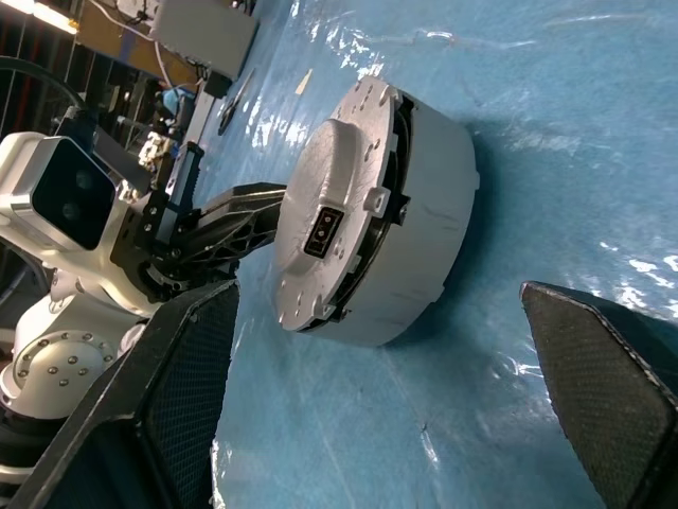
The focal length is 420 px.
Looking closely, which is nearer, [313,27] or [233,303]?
[233,303]

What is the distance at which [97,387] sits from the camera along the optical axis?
63mm

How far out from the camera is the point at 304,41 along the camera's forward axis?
410 mm

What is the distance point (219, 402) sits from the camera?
8.7 cm

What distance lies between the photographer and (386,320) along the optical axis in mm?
129

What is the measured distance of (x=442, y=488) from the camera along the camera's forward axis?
0.109 metres

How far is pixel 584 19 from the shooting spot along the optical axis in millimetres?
116

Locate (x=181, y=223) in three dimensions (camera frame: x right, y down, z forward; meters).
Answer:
(-0.079, -0.016, 0.210)

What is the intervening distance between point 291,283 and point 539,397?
0.272 ft

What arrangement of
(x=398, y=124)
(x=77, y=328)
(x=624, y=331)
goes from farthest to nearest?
(x=77, y=328) → (x=398, y=124) → (x=624, y=331)

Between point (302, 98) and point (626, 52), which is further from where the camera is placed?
point (302, 98)

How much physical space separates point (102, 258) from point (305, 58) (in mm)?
270

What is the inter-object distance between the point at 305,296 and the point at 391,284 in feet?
0.093

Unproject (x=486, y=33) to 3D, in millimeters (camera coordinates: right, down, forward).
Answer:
(55, -82, 154)

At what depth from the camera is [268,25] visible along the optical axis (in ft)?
2.136

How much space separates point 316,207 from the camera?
12.0cm

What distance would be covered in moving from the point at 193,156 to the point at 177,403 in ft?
0.634

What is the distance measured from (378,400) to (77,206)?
0.512 ft

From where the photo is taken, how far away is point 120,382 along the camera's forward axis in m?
0.062

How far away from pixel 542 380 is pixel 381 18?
0.760 ft

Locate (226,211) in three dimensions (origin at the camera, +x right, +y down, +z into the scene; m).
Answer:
(-0.050, -0.020, 0.188)

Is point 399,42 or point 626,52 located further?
point 399,42

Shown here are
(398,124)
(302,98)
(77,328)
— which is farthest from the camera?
(302,98)
